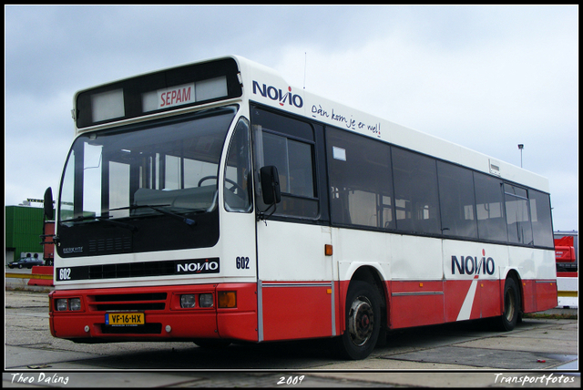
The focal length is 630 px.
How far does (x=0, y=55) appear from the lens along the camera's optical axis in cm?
661

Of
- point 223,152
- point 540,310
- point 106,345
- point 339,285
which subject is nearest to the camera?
point 223,152

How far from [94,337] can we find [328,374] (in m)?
2.59

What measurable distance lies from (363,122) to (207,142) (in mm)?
2846

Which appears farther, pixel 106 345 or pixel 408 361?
pixel 106 345

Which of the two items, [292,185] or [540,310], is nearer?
[292,185]

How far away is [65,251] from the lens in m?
7.16

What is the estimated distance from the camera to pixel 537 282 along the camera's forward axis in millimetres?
13617

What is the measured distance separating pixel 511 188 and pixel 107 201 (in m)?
8.95

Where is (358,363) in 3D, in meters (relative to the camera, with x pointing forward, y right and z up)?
(7.43, 0.79, -1.98)

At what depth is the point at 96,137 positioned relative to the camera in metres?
7.43

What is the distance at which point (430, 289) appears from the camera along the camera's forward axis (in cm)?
955

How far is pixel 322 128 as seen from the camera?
25.6 ft

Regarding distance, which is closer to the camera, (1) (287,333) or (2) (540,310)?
(1) (287,333)

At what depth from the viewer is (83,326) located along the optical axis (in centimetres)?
685

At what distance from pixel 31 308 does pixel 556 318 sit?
13.4 metres

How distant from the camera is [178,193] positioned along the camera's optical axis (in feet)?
21.3

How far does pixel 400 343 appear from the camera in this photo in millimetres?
10047

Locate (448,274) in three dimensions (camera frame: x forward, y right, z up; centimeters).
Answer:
(1010, 252, -128)

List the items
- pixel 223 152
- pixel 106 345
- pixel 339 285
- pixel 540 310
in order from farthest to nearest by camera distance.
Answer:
pixel 540 310 → pixel 106 345 → pixel 339 285 → pixel 223 152

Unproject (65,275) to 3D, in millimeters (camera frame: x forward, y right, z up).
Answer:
(7145, -2571, -915)

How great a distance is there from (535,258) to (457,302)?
4158 mm

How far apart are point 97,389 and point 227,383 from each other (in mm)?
1111
